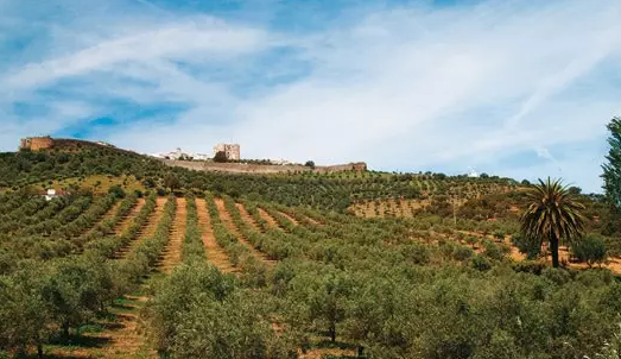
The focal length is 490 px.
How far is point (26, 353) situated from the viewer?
92.3ft

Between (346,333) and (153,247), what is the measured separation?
136 feet

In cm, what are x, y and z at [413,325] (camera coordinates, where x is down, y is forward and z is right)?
(640, 2179, 454)

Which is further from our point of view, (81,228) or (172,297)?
(81,228)

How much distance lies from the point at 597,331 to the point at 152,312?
924 inches

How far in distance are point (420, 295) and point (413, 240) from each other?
5224 centimetres

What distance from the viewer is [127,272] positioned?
49403 millimetres

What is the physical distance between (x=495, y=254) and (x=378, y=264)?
22.4 metres

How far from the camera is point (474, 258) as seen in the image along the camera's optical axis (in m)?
60.1

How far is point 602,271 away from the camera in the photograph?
52376 mm

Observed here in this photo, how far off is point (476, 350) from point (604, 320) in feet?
38.2

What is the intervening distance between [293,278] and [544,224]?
1082 inches

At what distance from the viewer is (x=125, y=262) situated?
53.1 metres

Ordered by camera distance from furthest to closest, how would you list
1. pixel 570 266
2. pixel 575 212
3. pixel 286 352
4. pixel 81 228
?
pixel 81 228 → pixel 570 266 → pixel 575 212 → pixel 286 352

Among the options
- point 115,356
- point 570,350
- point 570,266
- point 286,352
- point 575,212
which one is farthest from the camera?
point 570,266

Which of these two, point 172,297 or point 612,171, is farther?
point 612,171

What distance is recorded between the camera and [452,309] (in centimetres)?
2100

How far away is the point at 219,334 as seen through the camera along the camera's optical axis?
19.3 meters

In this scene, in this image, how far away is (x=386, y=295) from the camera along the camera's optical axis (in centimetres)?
2942

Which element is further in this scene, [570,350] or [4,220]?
[4,220]

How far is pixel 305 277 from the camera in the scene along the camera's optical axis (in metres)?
39.8

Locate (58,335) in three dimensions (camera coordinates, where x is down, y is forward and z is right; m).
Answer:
(10.70, 33.89, -17.24)

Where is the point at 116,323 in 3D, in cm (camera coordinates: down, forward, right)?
(1172, 4018, -1572)
